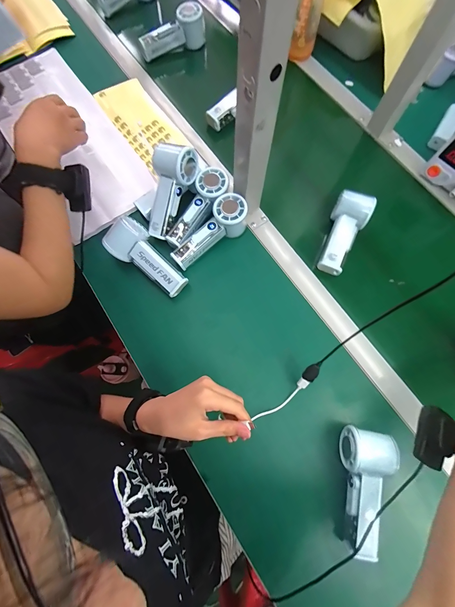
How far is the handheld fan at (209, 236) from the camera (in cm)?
46.3
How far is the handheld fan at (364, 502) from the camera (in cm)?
36.0
